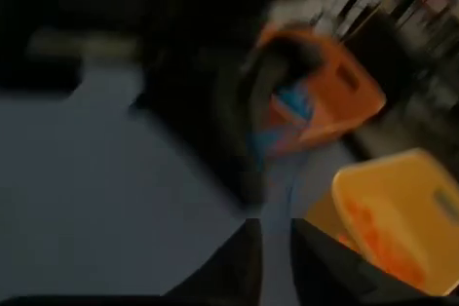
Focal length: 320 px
The off-center distance of the yellow bin seen at 398,210 from the gripper centerline is 0.182 metres right.
To be level with the yellow bin seen at 398,210, the gripper must still advance 0.267 metres.
